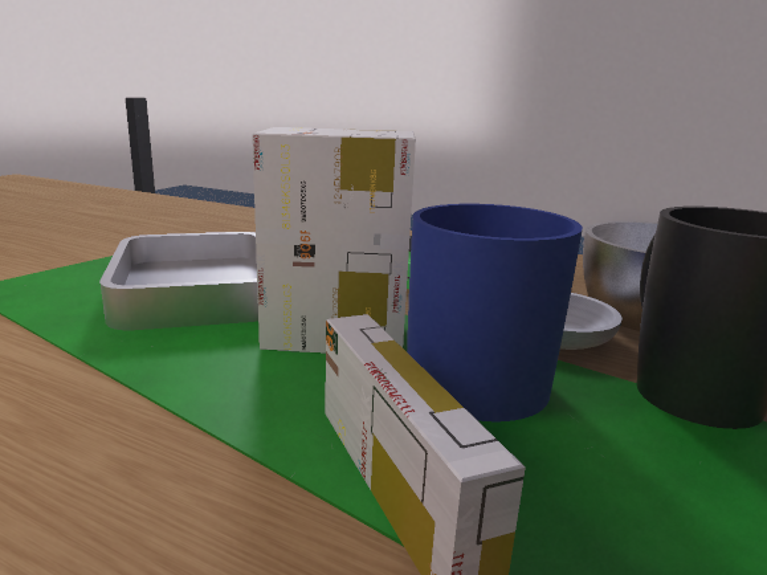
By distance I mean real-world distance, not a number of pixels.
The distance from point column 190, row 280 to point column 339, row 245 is 0.194 m.
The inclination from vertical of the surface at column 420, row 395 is 90 deg.
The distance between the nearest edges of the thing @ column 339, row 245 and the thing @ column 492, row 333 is 0.008 m.
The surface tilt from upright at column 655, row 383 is 8 deg.
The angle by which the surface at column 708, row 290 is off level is 88 deg.
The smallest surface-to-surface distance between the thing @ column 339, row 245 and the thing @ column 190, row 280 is 0.004 m.
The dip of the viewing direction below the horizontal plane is 19 deg.
